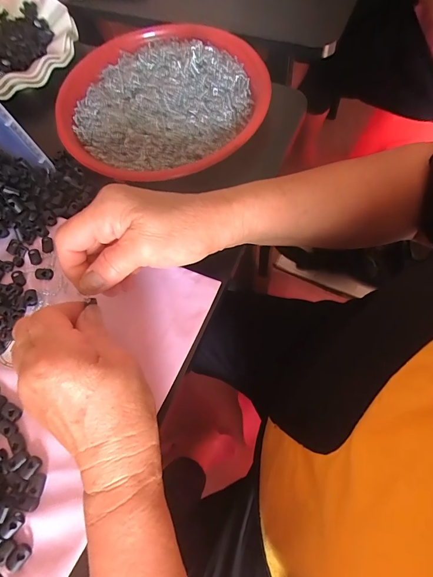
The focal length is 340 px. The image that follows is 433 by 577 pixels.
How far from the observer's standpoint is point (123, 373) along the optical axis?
0.681 ft

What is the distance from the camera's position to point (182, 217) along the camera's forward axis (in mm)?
234

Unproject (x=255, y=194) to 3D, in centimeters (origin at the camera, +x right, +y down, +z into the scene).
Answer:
(3.0, -7.1, 25.7)

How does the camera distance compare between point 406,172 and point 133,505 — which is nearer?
point 133,505

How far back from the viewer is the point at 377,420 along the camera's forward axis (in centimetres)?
19.6

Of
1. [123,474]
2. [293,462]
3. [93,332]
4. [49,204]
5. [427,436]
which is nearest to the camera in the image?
[427,436]

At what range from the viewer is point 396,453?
0.177 meters

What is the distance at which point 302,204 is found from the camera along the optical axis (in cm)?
27.3

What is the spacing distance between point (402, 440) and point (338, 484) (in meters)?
0.047

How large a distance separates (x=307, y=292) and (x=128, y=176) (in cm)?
39.8

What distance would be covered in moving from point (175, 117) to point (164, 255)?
0.200m

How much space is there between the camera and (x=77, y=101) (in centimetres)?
40.3

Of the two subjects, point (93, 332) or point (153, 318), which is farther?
point (153, 318)

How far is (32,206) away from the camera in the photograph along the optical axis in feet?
1.136

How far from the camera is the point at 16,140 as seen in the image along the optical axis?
0.333m

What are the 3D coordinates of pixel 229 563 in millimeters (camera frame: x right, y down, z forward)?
(16, 328, 404)

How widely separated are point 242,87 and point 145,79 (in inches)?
4.37

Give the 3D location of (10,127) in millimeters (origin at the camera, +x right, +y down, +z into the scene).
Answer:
(-196, -153, 321)

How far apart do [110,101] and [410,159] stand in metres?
0.319

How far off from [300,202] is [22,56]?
0.407 m

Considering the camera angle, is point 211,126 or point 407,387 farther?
point 211,126

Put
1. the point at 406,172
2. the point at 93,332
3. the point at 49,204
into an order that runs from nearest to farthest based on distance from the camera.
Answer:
the point at 93,332 < the point at 406,172 < the point at 49,204

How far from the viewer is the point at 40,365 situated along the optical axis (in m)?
0.193
